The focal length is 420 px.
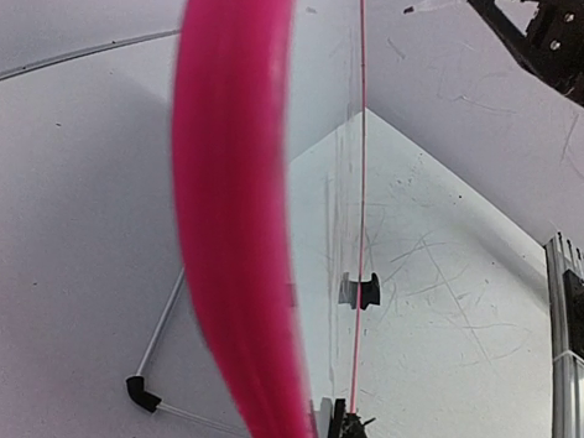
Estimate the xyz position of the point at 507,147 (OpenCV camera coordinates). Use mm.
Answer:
(369, -122, 649)

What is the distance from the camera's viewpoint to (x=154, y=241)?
33.1 centimetres

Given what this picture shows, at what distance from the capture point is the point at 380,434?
29.1cm

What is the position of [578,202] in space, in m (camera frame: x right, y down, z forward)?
(0.507, -0.029, 0.629)

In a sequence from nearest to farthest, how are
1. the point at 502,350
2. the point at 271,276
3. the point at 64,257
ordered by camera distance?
the point at 271,276
the point at 64,257
the point at 502,350

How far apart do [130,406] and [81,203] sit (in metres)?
0.173

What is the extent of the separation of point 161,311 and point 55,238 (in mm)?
102

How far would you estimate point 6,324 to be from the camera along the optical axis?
0.229 metres

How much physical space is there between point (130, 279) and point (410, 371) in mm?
246

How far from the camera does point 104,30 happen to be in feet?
1.695

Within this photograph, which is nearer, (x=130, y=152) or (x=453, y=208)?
(x=130, y=152)

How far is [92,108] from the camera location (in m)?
0.407

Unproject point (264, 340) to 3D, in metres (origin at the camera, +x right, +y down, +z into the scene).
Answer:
(-0.004, 0.016, 0.053)

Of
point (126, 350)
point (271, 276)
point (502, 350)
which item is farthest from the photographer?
point (502, 350)

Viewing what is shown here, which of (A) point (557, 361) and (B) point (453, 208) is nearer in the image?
(A) point (557, 361)

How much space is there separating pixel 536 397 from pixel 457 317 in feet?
0.448

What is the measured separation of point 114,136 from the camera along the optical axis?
15.54 inches

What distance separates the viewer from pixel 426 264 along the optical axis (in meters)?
0.466

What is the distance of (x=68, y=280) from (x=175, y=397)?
0.369 ft

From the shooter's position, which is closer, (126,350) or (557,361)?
(126,350)

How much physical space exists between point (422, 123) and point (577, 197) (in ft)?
1.029

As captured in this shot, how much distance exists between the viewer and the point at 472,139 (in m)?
0.674

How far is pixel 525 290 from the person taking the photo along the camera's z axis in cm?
53.3
